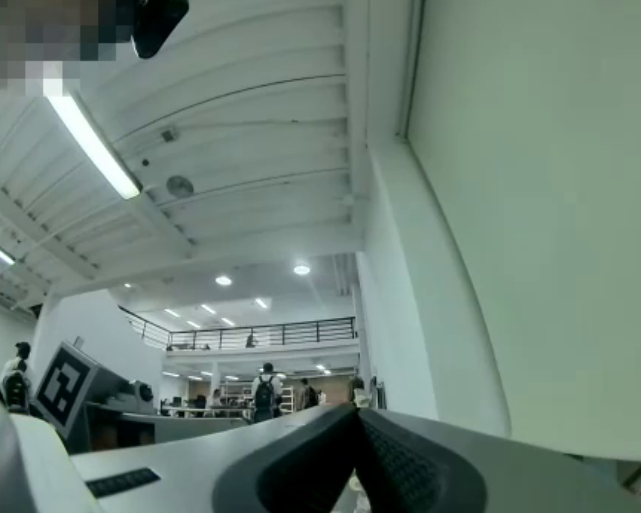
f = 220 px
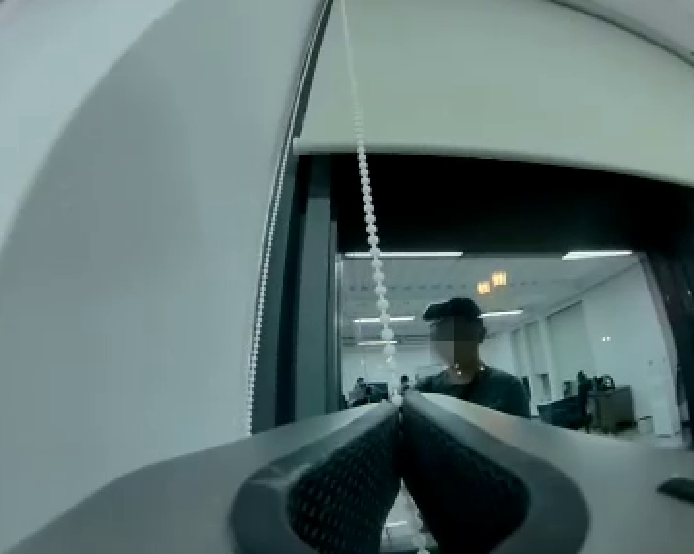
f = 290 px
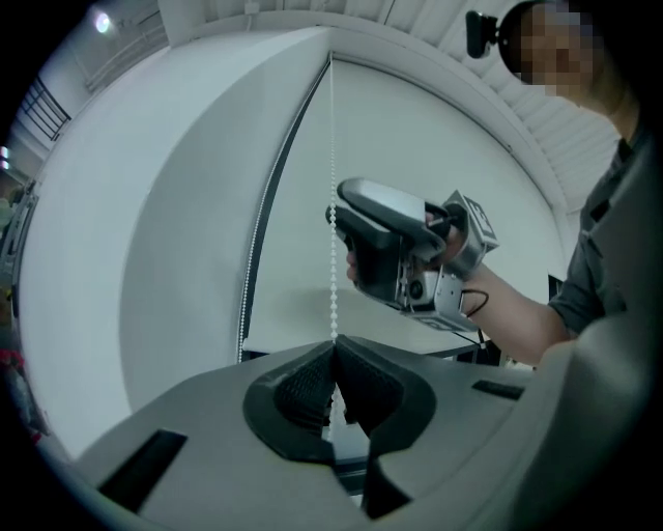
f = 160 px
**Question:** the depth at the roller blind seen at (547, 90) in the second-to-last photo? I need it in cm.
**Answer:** 36.3 centimetres.

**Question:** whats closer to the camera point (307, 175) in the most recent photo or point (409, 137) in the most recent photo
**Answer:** Point (307, 175) in the most recent photo.

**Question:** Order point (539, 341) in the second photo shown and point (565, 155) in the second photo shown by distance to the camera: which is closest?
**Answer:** Point (565, 155) in the second photo shown.

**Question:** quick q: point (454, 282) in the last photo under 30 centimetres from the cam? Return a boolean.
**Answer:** True

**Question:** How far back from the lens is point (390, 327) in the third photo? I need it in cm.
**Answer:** 27.0 centimetres.

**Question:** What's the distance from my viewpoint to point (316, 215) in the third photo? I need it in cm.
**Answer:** 30.1 centimetres.

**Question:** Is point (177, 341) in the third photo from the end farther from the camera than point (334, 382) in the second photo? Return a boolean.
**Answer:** True

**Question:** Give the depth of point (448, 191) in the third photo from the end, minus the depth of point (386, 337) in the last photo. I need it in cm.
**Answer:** 48.3 centimetres.

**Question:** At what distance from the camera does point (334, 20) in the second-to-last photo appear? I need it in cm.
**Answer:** 46.1 centimetres.

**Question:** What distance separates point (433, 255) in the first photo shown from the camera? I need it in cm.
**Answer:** 72.2 centimetres.

